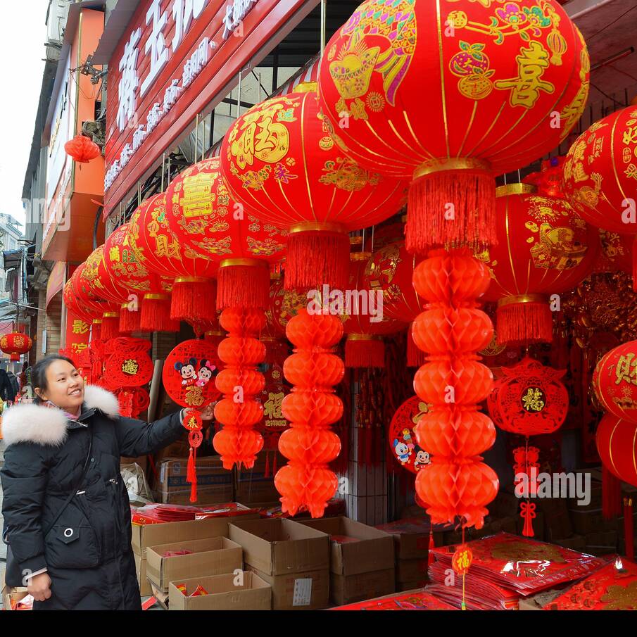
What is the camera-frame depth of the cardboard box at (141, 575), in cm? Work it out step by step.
Opposite edges: (135, 553), (142, 596)
Real size across the view ≈ 33.8 cm
Size in pixels = √((142 − 135)² + (596 − 553)²) = 44 px
Focal length ≈ 600 px
Depth = focal length × real size / size in pixels = 600 × 33.8 / 44 = 460.9 cm
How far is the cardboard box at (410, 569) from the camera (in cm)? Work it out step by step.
Opposite edges: (396, 569), (427, 569)
Real size across the view ≈ 23.9 cm
Size in pixels = 427 − 396 = 31 px
Depth = focal length × real size / size in pixels = 600 × 23.9 / 31 = 462.6 cm
